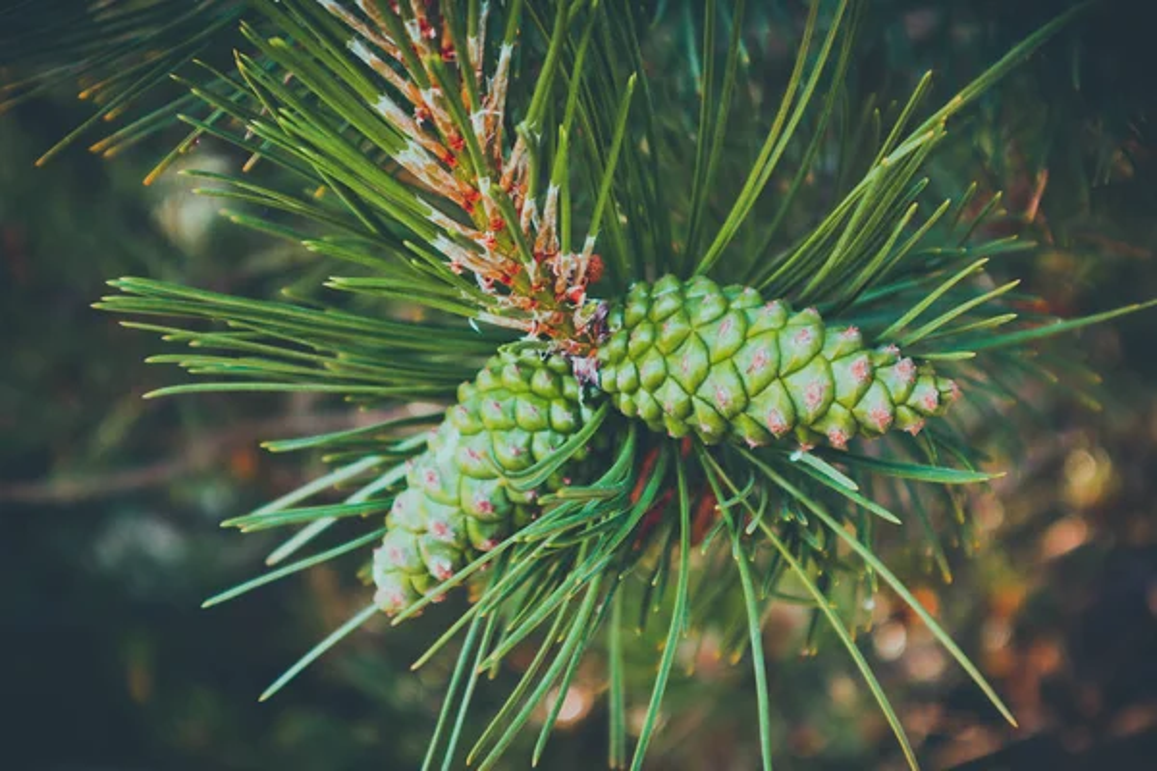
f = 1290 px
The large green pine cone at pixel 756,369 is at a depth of 181 millimetres.
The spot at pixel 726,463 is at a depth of 212 millimetres.
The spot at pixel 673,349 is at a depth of 187 millimetres.
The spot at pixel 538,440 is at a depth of 190 millimetres.
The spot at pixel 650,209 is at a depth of 202 millimetres.
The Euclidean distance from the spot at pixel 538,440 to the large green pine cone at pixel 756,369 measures 34 millimetres.
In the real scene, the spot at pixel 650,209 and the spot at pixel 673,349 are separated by 27 millimetres, point to point.
